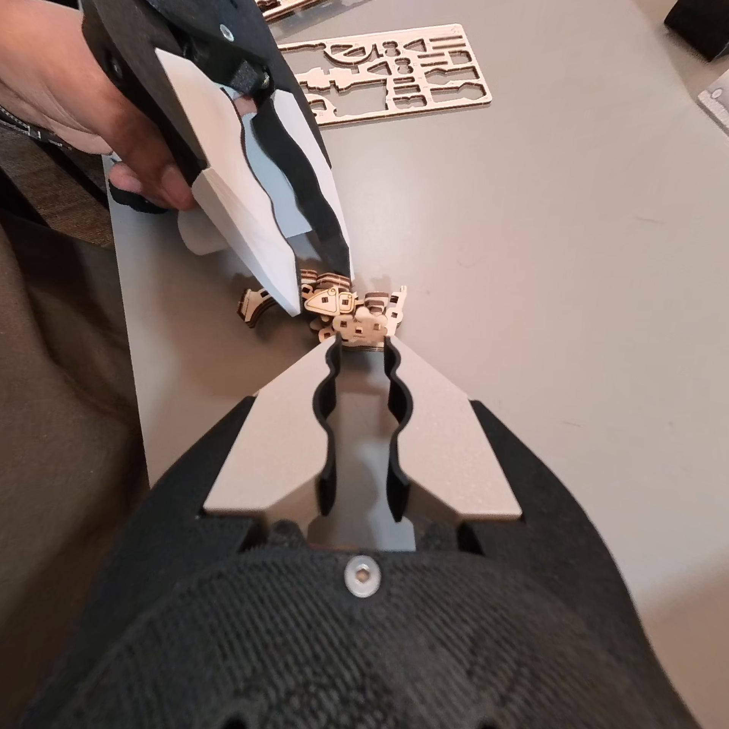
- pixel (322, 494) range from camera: 2.8 in
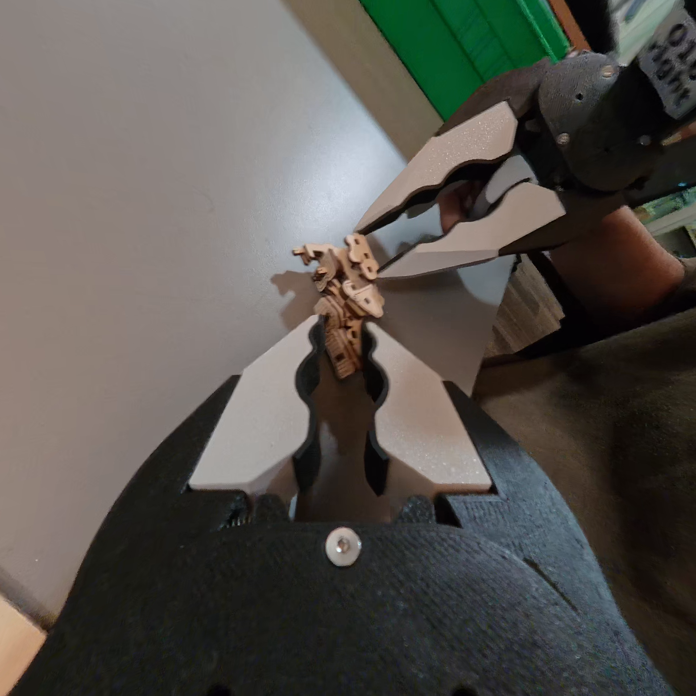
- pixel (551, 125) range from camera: 5.9 in
